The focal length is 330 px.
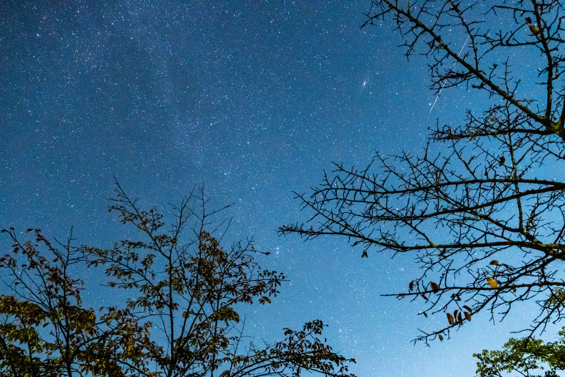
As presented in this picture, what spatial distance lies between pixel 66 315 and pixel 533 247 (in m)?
4.87

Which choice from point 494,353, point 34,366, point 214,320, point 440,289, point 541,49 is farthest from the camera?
point 494,353

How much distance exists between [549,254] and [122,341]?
4066 millimetres

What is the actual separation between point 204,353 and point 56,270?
2.32 meters

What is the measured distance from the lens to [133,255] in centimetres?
521

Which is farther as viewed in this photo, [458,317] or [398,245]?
[398,245]

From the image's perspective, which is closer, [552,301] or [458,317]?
[458,317]

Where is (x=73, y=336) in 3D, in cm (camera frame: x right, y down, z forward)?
(-252, 178, 394)

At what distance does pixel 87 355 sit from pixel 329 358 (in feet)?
11.2

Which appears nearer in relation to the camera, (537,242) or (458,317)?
(458,317)

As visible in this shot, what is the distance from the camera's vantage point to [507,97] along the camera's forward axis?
2850mm

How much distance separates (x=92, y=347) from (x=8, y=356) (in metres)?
1.22

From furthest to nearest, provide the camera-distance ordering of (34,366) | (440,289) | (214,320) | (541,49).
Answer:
1. (214,320)
2. (34,366)
3. (541,49)
4. (440,289)

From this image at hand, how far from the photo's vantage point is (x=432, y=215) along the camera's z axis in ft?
9.02

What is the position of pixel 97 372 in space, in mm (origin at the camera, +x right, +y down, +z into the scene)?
(-2053, 2047, 3631)

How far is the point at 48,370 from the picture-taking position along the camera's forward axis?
13.0 ft

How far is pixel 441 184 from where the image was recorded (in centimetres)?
281

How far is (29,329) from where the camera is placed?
3.71m

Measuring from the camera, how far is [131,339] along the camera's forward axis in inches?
139

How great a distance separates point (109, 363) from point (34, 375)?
3.48ft

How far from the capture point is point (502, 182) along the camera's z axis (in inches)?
110

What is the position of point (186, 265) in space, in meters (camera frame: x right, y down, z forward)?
(-1.65, 1.33, 5.62)

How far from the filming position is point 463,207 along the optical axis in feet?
8.96
